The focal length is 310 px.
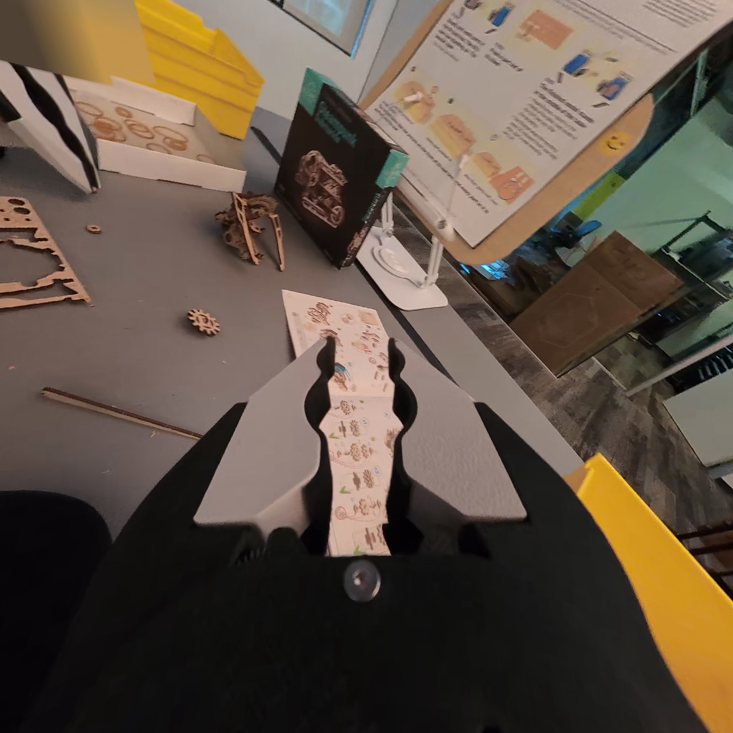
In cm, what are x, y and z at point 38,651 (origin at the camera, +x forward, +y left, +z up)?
(13.0, 13.9, -12.0)

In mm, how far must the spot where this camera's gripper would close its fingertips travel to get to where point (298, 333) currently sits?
203

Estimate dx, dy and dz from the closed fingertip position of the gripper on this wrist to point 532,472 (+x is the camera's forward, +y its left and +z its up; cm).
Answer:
(-8.0, -4.1, -3.8)

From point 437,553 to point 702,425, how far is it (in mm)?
4581

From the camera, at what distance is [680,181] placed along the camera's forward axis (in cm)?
443.7

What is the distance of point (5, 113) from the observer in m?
0.237

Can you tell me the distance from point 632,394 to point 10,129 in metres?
4.289

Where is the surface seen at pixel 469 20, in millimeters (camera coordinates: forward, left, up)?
(393, -132, 442)

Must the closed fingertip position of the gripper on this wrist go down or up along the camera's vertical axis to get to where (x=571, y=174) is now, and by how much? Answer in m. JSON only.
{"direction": "up", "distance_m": 0.197}

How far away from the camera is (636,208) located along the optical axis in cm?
479.3

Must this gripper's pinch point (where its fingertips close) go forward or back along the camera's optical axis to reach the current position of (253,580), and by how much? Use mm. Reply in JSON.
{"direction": "back", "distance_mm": 103}

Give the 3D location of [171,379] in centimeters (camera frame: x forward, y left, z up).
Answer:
(24.6, 15.6, -1.1)

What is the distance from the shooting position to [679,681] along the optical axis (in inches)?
10.98

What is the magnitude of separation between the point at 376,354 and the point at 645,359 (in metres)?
5.693

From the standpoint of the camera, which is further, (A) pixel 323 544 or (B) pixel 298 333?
(B) pixel 298 333

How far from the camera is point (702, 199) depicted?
4328mm

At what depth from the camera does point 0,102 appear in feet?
0.758

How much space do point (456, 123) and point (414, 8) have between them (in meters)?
3.300

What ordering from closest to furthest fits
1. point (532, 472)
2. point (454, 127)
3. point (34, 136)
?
point (532, 472) < point (34, 136) < point (454, 127)

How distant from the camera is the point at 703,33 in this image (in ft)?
0.943

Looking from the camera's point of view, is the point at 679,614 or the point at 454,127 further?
the point at 454,127

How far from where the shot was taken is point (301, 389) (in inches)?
3.93

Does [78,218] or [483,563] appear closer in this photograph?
[483,563]

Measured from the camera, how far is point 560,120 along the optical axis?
34.0cm

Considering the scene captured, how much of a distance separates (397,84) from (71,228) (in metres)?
0.451

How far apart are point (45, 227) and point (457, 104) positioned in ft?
1.556

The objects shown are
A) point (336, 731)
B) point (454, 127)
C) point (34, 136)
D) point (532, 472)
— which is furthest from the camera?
point (454, 127)
